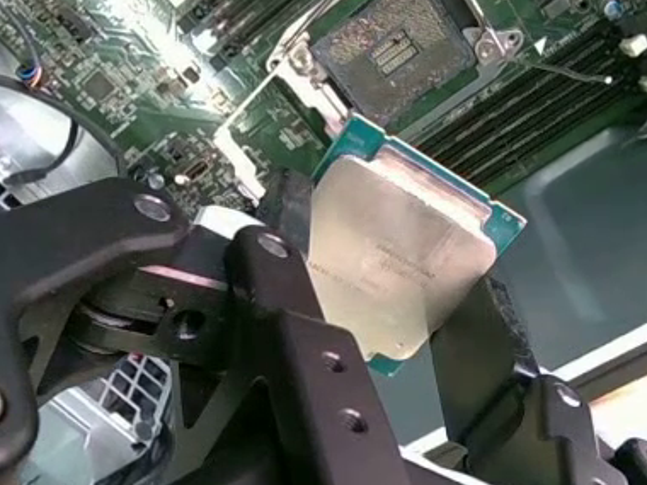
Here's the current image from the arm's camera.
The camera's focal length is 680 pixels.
camera-to-open socket @ 392,48 distance (cm) = 32
the cpu @ 397,261 to the open socket @ 392,48 dist (cm) = 19
sensor-to-surface at 547,325 distance (cm) = 25
